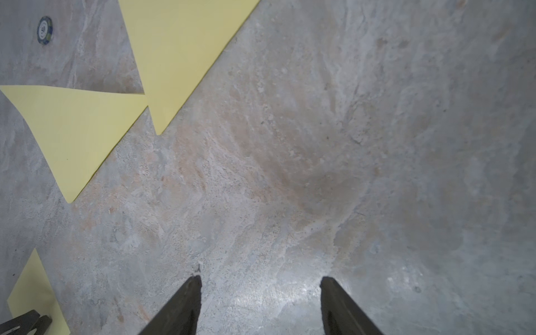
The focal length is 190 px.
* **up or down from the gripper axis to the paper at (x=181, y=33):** Up.
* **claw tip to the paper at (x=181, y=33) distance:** 20.0 centimetres.
